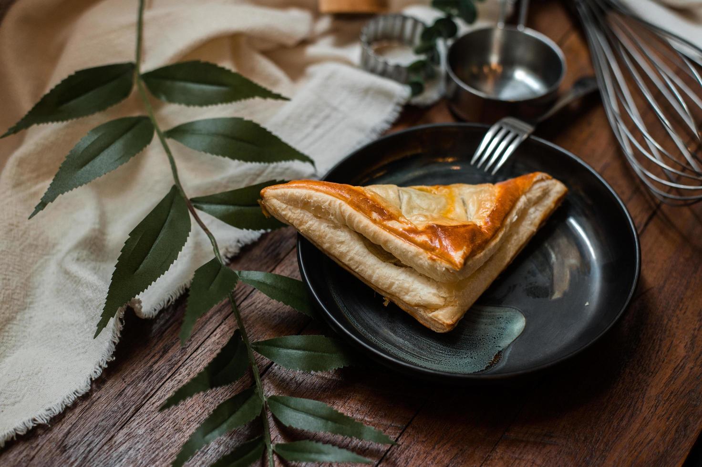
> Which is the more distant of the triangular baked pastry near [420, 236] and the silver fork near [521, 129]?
the silver fork
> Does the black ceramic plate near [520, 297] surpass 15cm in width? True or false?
true
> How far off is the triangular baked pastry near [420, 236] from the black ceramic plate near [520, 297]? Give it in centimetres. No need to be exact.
about 8cm
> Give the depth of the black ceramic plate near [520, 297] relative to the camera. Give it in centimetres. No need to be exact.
about 53cm
